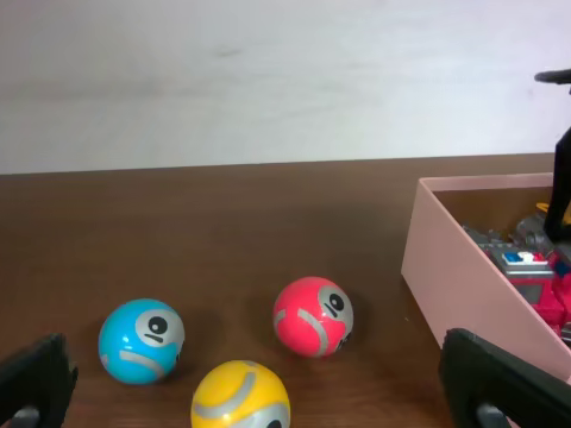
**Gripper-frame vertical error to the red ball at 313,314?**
10.8 centimeters down.

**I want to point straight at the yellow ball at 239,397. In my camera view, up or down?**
down

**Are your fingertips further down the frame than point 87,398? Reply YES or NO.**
NO.

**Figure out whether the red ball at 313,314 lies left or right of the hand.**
right

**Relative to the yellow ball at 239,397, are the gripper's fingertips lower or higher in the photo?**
Higher.

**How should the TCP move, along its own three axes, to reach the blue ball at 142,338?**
7.7 centimeters to the left, then 11.1 centimeters down, then 11.9 centimeters forward.

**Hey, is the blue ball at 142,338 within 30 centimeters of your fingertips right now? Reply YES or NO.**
YES.

